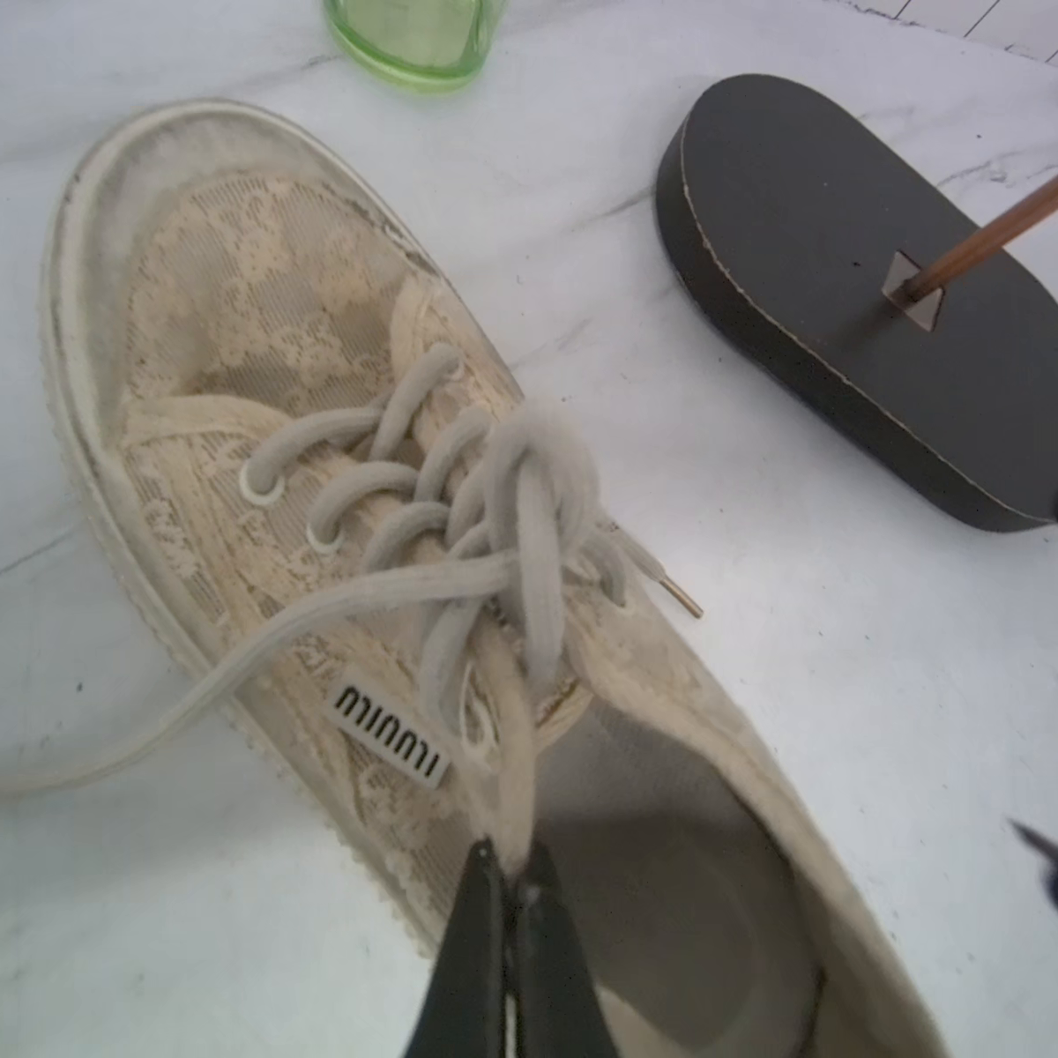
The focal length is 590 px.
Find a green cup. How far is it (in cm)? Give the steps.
Pixel: (425, 41)
Edges: (342, 45), (489, 45)
Size in the image = 489 - 342 = 147 px
Real size ≈ 4.8 cm
Distance = focal length · real size / size in the image = 590 · 4.8 / 147 = 19.3 cm
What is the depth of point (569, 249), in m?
0.203
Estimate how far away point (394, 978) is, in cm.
13.7
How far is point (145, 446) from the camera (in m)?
0.124
